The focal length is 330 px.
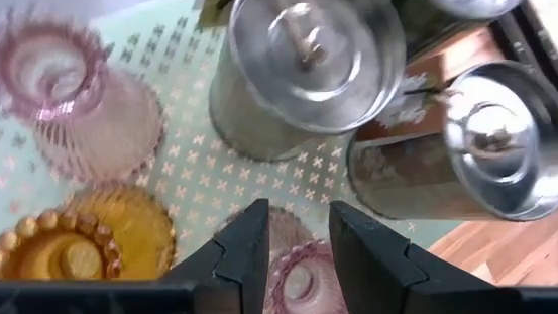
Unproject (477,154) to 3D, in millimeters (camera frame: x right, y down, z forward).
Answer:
(90, -1, 149)

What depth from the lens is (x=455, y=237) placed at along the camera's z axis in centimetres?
42.2

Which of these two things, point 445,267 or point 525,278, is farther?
point 525,278

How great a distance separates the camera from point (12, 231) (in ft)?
0.31

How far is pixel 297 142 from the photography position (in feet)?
0.49

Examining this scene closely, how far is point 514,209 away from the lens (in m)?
0.15

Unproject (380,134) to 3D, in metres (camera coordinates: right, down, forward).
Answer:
(0.052, -0.011, 0.169)

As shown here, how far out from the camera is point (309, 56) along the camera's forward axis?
5.30 inches

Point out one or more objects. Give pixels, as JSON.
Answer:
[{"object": "pink glass holder", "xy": [304, 288]}, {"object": "amber glass holder", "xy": [77, 240]}]

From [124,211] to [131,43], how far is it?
104 mm

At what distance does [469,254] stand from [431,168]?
0.34 metres

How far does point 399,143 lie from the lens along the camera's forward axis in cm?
16.9

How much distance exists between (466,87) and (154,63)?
0.17 meters

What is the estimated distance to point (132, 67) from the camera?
19.6 cm

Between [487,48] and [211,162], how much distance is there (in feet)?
1.55

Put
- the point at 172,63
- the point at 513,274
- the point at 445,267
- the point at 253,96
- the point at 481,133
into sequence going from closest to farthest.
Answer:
1. the point at 445,267
2. the point at 253,96
3. the point at 481,133
4. the point at 172,63
5. the point at 513,274

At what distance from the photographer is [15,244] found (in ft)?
0.31

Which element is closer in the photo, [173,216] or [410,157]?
[410,157]
